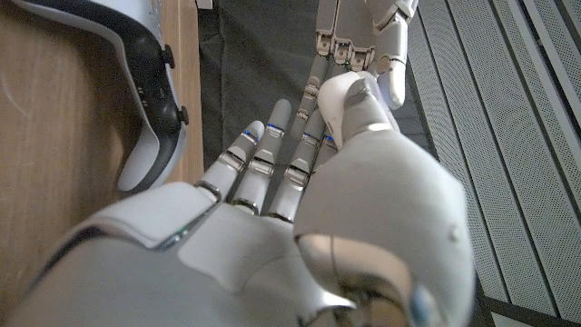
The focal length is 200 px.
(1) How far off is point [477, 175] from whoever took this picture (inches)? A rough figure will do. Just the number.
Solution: 49
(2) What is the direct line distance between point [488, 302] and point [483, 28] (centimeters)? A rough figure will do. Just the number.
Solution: 149
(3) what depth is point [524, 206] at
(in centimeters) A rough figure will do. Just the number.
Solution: 106
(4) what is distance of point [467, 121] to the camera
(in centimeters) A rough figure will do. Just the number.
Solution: 130
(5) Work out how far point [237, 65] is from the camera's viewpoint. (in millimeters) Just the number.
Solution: 641
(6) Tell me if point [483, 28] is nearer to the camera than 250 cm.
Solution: Yep.
